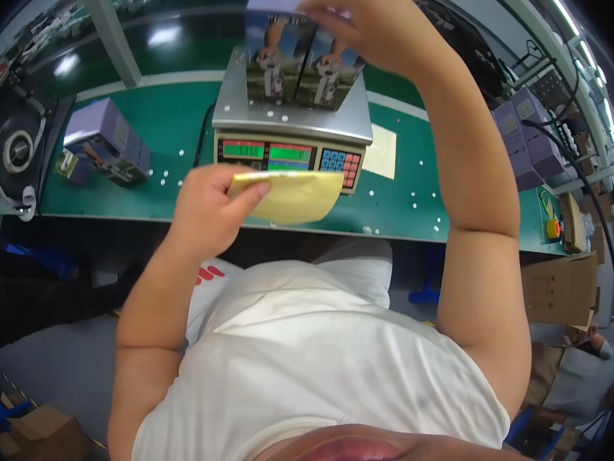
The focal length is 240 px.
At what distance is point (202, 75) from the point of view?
446mm

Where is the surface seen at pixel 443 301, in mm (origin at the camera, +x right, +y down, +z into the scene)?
(177, 89, 259)

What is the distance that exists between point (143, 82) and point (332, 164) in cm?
51.5

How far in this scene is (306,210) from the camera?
0.988ft

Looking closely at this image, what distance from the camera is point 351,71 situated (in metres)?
0.27

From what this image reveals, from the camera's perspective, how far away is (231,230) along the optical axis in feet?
0.74

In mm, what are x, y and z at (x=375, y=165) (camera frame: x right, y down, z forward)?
(149, -141, 482)

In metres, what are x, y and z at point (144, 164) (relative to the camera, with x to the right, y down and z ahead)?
(-0.300, -0.126, 0.352)

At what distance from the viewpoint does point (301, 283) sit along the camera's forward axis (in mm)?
376

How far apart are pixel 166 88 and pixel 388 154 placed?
53.9cm

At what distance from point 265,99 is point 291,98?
45 millimetres

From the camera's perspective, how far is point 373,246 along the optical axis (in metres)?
0.65

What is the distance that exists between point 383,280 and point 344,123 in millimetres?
414

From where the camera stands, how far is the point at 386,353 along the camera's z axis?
20.8 centimetres

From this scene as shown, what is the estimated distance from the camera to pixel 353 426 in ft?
0.27

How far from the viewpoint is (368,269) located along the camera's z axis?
59.1 cm
